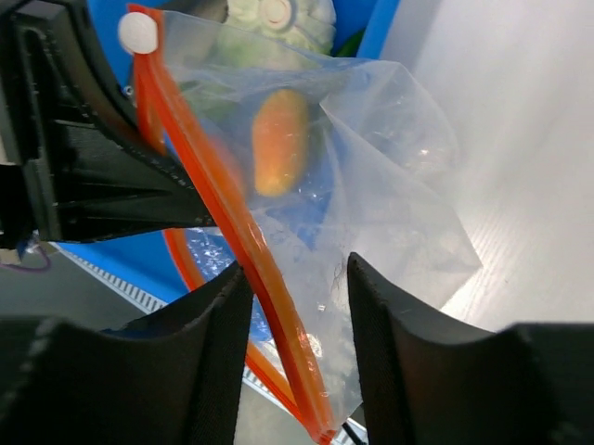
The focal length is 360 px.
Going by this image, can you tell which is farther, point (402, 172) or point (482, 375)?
point (402, 172)

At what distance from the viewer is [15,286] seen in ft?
1.99

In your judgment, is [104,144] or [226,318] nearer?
[226,318]

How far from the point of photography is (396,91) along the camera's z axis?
1.295 ft

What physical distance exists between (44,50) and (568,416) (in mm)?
167

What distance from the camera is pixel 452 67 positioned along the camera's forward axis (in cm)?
38.6

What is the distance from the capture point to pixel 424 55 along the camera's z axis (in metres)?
0.39

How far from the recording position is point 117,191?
0.17 metres

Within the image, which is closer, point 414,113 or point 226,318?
point 226,318

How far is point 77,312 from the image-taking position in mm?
570

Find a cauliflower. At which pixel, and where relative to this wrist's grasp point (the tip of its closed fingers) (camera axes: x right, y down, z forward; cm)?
(278, 19), offset (-2.2, -21.2, 21.1)

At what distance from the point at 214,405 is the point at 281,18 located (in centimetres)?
36.4

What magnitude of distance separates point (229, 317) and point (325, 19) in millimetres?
364

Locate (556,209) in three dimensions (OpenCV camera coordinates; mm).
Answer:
(260, -5, 367)

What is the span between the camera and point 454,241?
0.40m

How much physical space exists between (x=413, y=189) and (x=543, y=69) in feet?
0.56

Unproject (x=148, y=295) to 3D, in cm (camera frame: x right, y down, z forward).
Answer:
(-22.2, 11.6, 52.0)

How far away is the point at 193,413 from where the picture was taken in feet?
0.24

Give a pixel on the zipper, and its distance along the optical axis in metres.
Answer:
(237, 231), 0.130 metres
